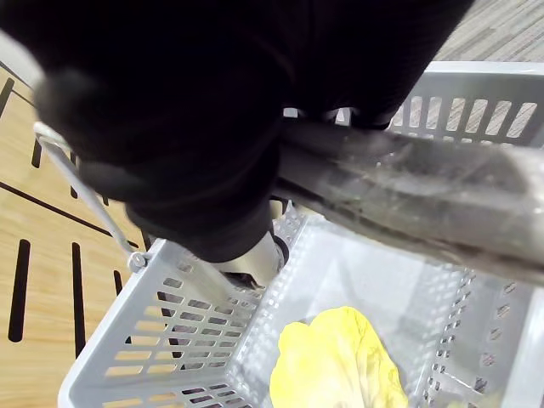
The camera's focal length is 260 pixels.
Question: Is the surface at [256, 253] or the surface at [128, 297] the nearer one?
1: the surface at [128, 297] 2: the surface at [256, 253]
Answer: 2: the surface at [256, 253]

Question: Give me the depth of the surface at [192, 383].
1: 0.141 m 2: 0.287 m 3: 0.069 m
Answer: 2: 0.287 m

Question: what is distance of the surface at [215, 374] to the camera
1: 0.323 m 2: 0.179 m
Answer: 1: 0.323 m

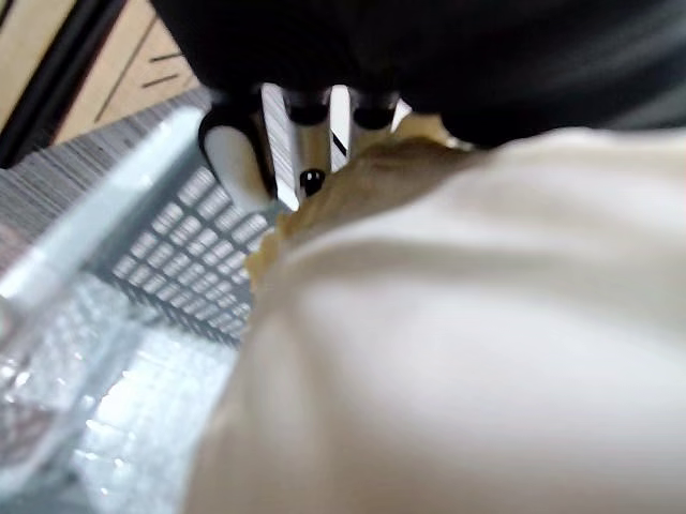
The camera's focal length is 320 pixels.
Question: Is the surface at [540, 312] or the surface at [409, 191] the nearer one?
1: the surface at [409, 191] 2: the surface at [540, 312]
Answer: 2: the surface at [540, 312]

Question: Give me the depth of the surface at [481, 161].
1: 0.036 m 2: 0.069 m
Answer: 2: 0.069 m

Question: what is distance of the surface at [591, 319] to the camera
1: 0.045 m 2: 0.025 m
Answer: 1: 0.045 m

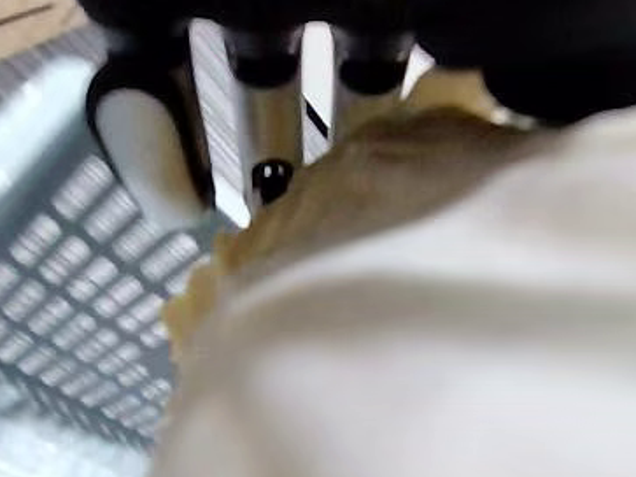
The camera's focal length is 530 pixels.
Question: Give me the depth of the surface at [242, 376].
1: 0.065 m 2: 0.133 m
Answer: 1: 0.065 m

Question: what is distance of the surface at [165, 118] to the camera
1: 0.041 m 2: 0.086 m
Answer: 2: 0.086 m

